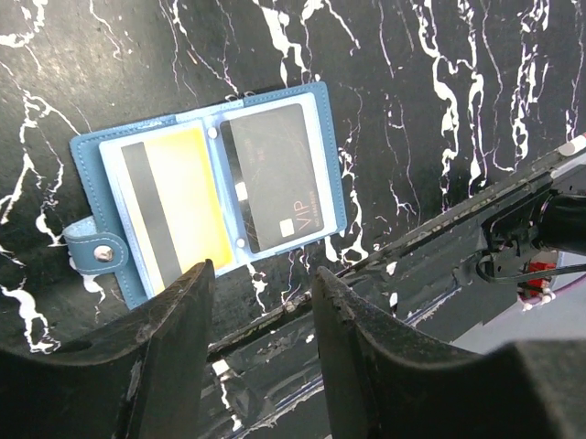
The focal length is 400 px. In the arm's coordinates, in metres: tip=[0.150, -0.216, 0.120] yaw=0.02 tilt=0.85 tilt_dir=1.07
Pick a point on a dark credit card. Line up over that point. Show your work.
Dark credit card: at (264, 136)
Where the gripper would land: (184, 230)
Offset right in the image ≈ 0.050 m
Offset up in the image ≈ 0.053 m
Image right, in the arm's axes = (cos(yaw), sin(yaw)) = (cos(0.02), sin(0.02)) = (1.000, 0.020)
Image up, in the arm's axes = (-sin(yaw), cos(yaw)) = (-0.020, 1.000)
Move = offset right * image right + offset up * image up = 0.050 * (1.000, 0.020) + 0.053 * (-0.020, 1.000) = (0.049, 0.054) m
Target = tip + move = (0.150, -0.216) + (0.049, 0.054) = (0.199, -0.162) m
Length of the move = sqrt(0.049^2 + 0.054^2) = 0.073 m
Lined up before the move (within 0.02 m)? 0.073 >= 0.02, so no
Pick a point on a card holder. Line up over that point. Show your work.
Card holder: at (212, 178)
Where the gripper would land: (184, 230)
Offset right in the image ≈ 0.019 m
Offset up in the image ≈ 0.029 m
Image right, in the arm's axes = (cos(yaw), sin(yaw)) = (cos(0.02), sin(0.02)) = (1.000, 0.020)
Image up, in the arm's axes = (-sin(yaw), cos(yaw)) = (-0.020, 1.000)
Move = offset right * image right + offset up * image up = 0.019 * (1.000, 0.020) + 0.029 * (-0.020, 1.000) = (0.018, 0.029) m
Target = tip + move = (0.150, -0.216) + (0.018, 0.029) = (0.168, -0.187) m
Length of the move = sqrt(0.018^2 + 0.029^2) = 0.034 m
Lined up before the move (within 0.02 m)? 0.034 >= 0.02, so no
